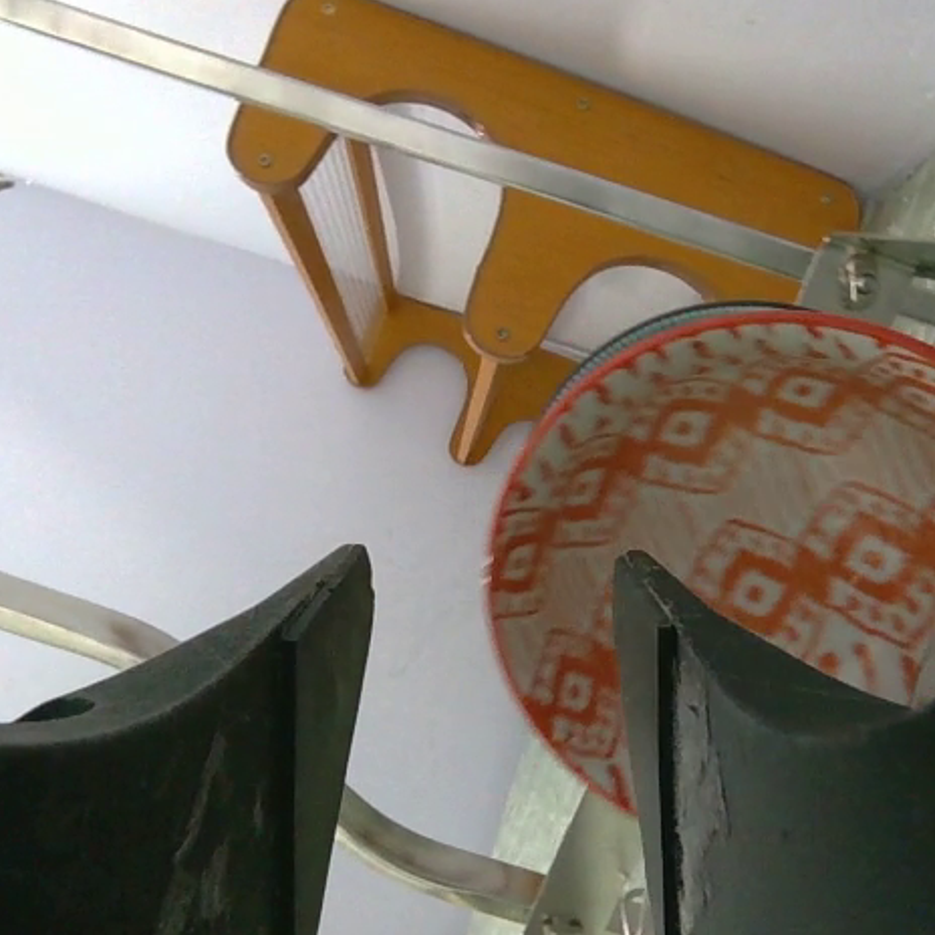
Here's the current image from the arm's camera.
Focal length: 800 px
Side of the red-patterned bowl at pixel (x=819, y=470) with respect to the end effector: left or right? right
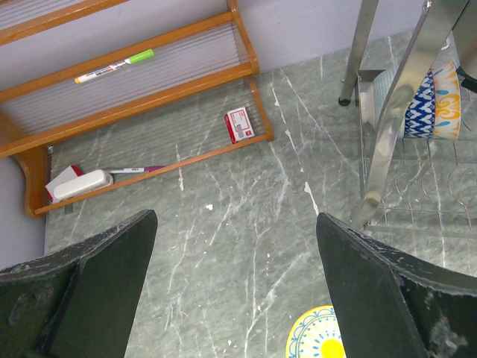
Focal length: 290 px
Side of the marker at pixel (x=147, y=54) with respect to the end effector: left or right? left
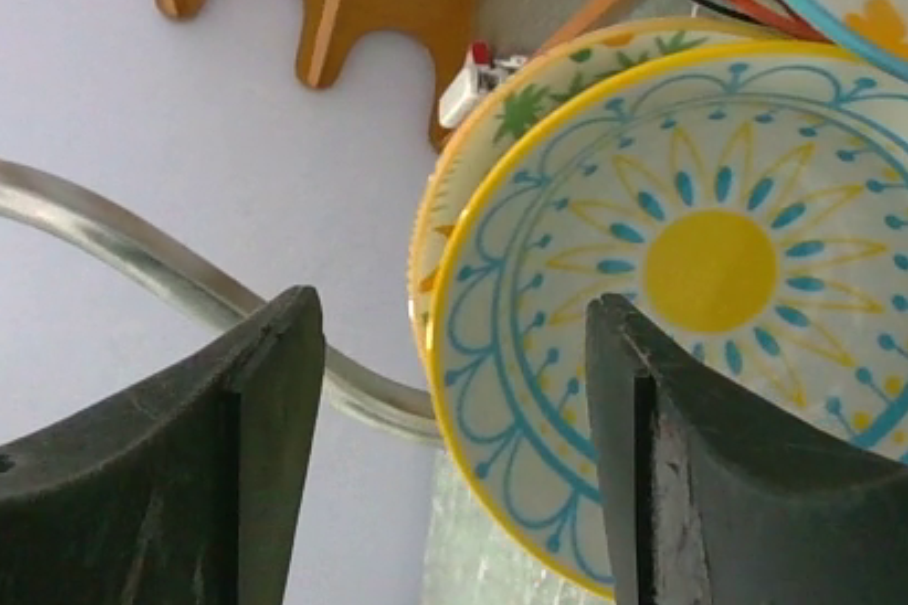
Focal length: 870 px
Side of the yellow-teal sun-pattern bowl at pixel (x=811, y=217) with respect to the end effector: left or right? right
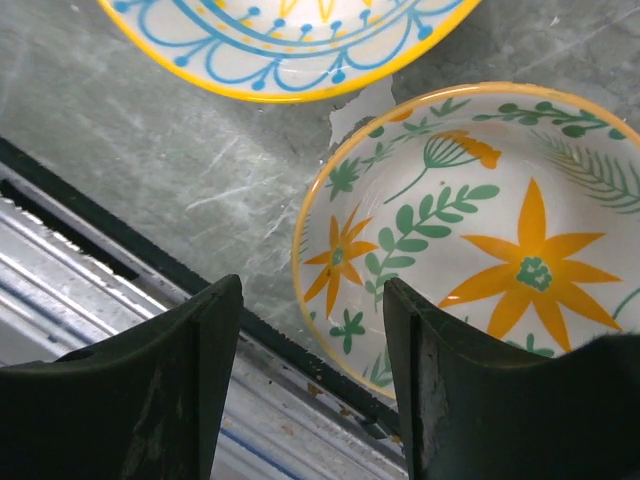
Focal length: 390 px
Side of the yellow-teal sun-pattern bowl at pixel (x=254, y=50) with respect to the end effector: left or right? left
